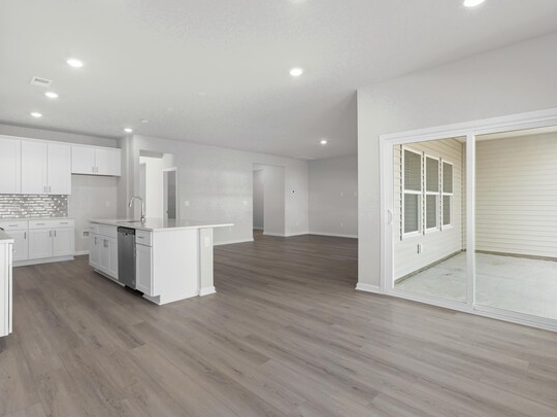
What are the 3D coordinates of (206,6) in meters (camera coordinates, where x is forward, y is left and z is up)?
(2.40, 0.55, 1.54)

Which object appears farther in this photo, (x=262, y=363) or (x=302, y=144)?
(x=302, y=144)

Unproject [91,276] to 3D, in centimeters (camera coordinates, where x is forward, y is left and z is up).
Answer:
(490, 291, -106)

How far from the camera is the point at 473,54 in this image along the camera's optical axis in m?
3.19

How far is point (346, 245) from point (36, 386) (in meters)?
7.05

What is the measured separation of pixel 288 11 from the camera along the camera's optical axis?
8.12 feet

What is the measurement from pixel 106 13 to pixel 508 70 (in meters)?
3.58

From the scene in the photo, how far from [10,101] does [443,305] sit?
248 inches

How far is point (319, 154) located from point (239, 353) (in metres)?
8.19

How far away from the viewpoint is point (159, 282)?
3590 millimetres

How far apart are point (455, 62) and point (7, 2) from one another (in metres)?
3.99

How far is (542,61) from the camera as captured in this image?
2.88 meters

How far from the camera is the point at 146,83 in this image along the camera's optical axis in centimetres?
396

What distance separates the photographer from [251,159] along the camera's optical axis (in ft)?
30.4

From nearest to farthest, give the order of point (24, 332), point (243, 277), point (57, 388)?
point (57, 388) < point (24, 332) < point (243, 277)

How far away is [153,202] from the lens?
351 inches

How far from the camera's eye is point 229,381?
6.78ft

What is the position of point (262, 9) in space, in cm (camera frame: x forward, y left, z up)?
(245, 13, 154)

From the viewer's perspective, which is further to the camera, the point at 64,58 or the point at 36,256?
the point at 36,256

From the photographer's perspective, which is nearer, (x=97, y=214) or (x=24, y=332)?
(x=24, y=332)

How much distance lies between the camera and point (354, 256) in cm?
662

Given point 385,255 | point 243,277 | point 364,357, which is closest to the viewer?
point 364,357

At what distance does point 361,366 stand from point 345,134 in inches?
221
